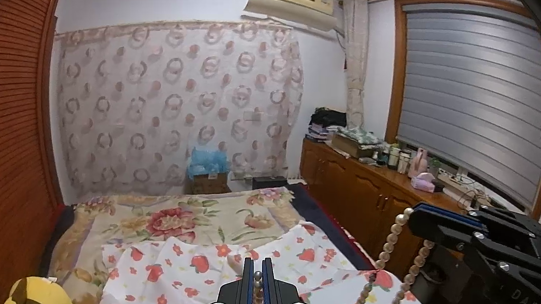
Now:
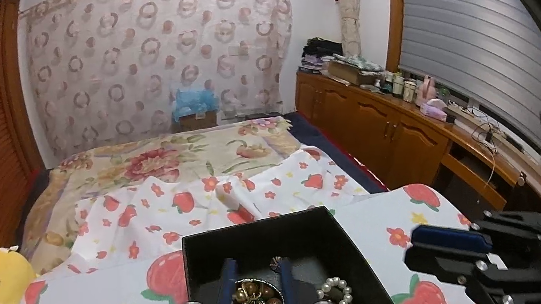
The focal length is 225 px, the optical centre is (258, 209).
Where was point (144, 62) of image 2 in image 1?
[166, 117]
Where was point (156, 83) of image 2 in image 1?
[175, 138]
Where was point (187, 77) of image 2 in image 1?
[203, 136]
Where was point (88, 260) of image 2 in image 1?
[119, 301]
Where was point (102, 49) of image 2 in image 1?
[129, 95]
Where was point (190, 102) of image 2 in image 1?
[204, 160]
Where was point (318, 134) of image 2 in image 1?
[316, 207]
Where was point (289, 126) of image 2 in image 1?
[292, 197]
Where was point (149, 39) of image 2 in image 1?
[173, 95]
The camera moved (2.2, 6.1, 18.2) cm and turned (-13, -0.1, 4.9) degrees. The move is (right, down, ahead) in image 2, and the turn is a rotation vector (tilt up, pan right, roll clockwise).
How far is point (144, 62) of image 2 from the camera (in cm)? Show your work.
Match in image 1: (166, 117)
Lens distortion: too large to triangulate
Depth ≈ 131.1 cm
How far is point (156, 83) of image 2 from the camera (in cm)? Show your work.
Match in image 1: (175, 138)
Lens distortion: too large to triangulate
Depth ≈ 147.6 cm
